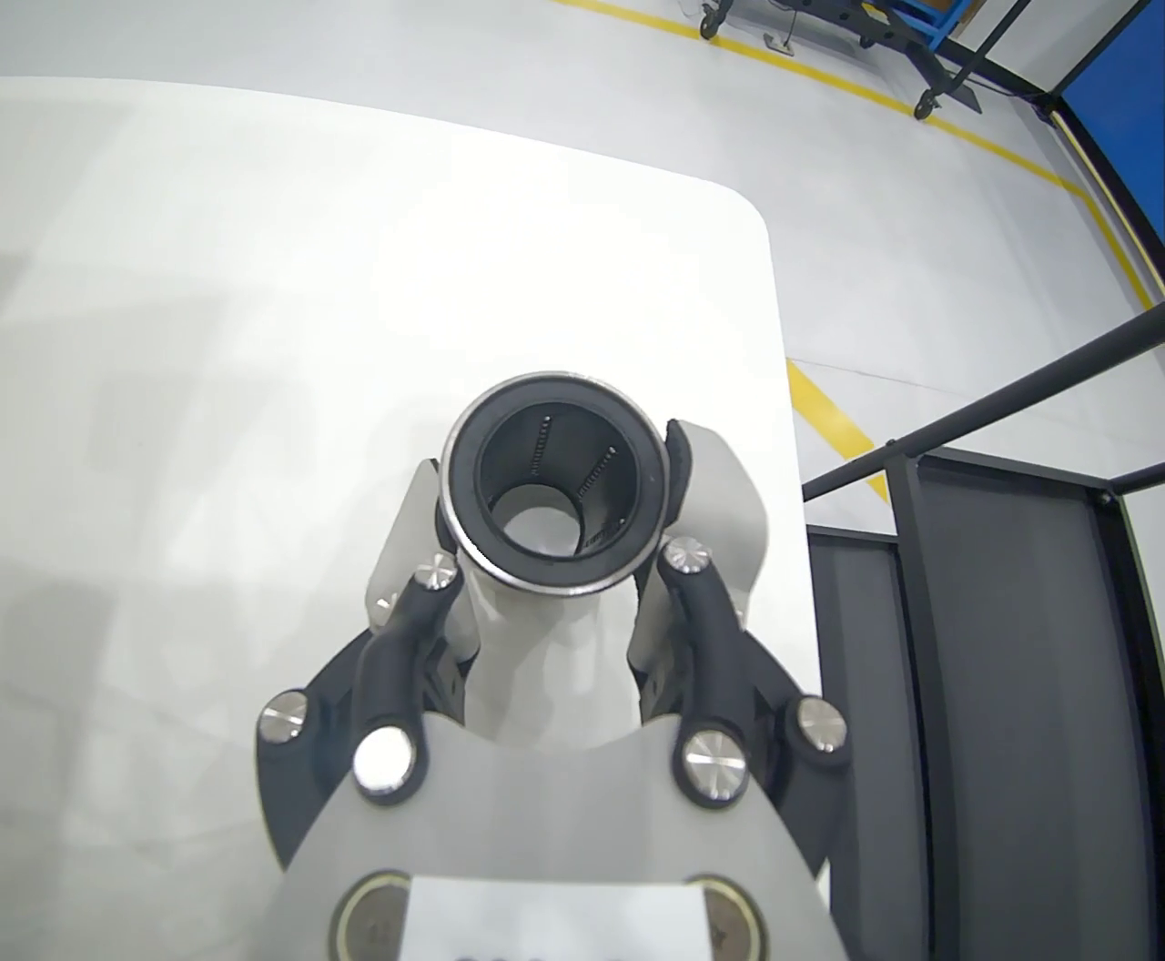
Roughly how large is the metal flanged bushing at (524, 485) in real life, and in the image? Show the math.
Physical size ~ 4.9 cm
Opposite edges: (440, 485), (667, 485)
Size in pixels = 667 - 440 = 227 px
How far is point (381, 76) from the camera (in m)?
1.11
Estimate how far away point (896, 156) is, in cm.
148.5
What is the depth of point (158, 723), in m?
0.12
